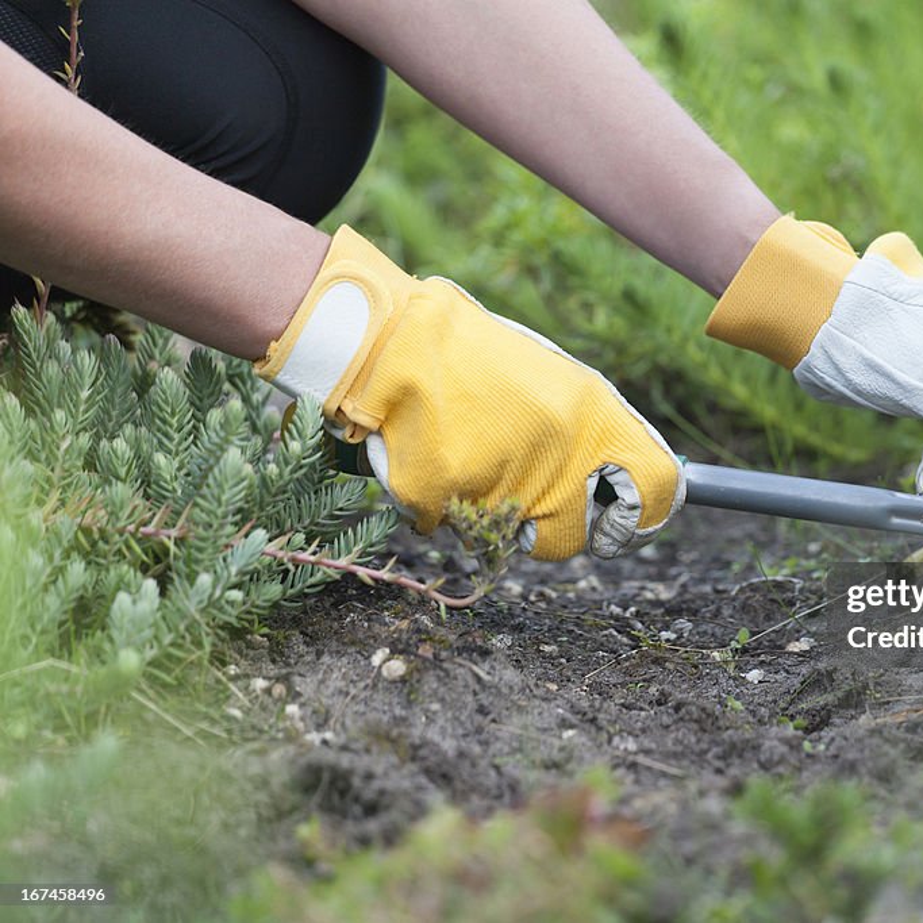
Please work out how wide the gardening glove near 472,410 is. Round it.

9 centimeters.

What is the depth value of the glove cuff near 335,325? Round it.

83 centimeters.

